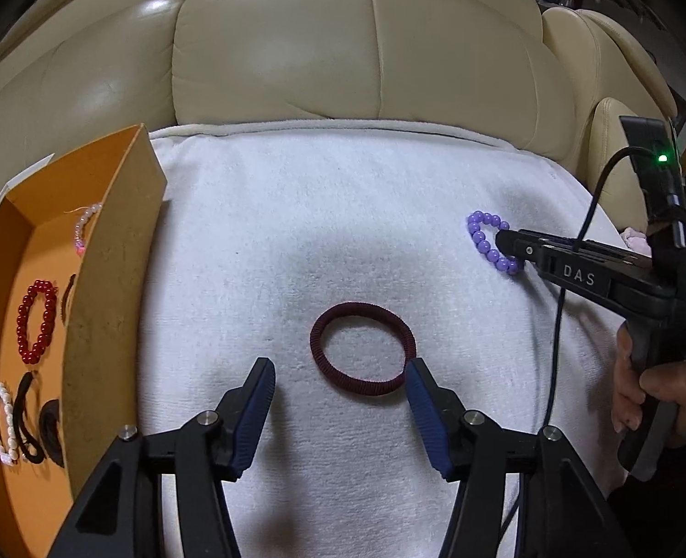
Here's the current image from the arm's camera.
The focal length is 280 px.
<question>farther from camera: the orange box seen at (104,307) than the white towel seen at (337,233)?</question>
<answer>nope</answer>
<question>farther from camera: point (152,392) than point (204,281)?</question>
<answer>nope</answer>
<question>farther from camera: point (327,339) than point (390,133)?</question>
<answer>nope</answer>
<question>farther from camera: point (163,373) than point (460,310)?</question>
<answer>nope</answer>
<question>distance from point (390,133) to the white towel seen at (337,233)? Reply in plain English.</question>
<answer>Approximately 177 millimetres.</answer>
